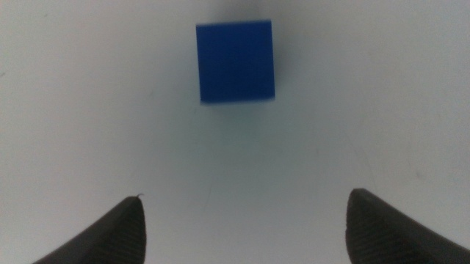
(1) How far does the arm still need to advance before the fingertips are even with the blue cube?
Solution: 119 millimeters.
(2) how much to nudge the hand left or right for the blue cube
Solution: Left by 4 millimeters.
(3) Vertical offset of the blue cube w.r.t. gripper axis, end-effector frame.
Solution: Up by 34 millimeters.
